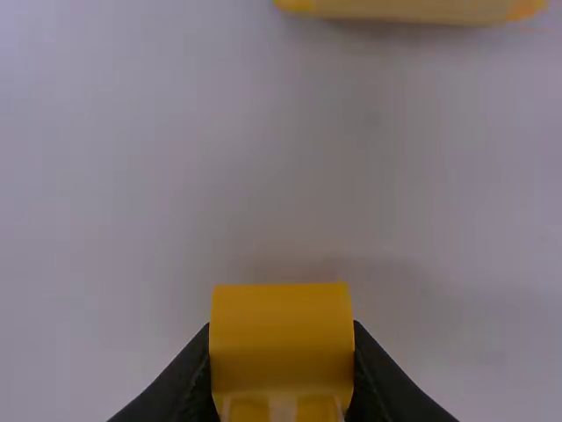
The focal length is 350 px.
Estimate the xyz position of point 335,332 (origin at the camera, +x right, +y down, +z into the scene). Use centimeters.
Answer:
(1.2, 2.7, 7.8)

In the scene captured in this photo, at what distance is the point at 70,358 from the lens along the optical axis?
13.0 cm

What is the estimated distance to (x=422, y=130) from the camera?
8.5cm

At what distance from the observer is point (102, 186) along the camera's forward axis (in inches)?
3.93

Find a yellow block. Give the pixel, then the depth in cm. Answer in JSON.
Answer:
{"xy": [281, 338], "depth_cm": 7.8}

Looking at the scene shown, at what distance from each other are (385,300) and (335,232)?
0.091 ft

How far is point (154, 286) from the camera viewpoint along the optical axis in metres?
0.112

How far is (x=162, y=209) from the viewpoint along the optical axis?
0.101 metres

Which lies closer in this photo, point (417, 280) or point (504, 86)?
point (504, 86)

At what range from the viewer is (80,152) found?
9.6 centimetres

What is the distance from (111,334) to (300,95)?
10.5 centimetres

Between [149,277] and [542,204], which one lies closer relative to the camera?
[542,204]

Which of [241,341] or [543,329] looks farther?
[543,329]

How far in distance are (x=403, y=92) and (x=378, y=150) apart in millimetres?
15

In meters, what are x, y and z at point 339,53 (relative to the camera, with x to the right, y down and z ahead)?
(0.013, -0.038, 0.080)

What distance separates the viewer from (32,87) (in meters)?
0.090

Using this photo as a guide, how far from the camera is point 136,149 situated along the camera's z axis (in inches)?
3.71
